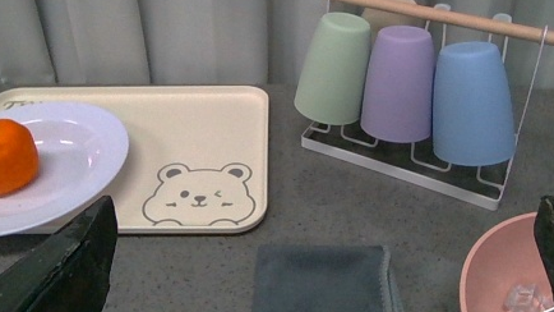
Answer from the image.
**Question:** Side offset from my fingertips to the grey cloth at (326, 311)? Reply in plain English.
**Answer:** The lateral shift required before the jaws line up with the grey cloth at (326, 311) is 3.3 centimetres to the right.

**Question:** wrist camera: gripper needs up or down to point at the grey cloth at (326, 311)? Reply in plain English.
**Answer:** From the wrist cam's viewpoint, getting the tool on the grey cloth at (326, 311) means going down.

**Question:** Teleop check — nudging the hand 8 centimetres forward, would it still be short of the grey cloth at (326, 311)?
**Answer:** yes

